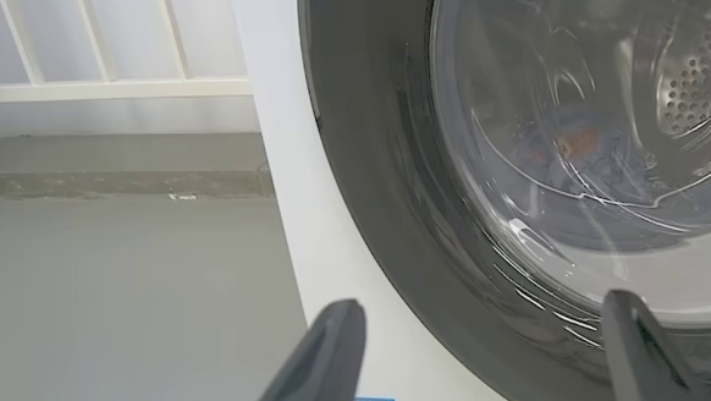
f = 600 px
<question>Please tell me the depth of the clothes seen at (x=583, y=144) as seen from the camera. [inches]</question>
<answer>17.0 in</answer>
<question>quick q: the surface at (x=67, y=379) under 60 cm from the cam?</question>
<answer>No</answer>
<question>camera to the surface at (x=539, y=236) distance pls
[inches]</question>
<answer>18.3 in</answer>
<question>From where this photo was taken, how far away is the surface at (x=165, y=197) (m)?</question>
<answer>1.382 m</answer>
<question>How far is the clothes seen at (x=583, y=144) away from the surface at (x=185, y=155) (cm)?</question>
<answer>103.2 cm</answer>
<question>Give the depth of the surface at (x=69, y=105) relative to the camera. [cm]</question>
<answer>144.9 cm</answer>
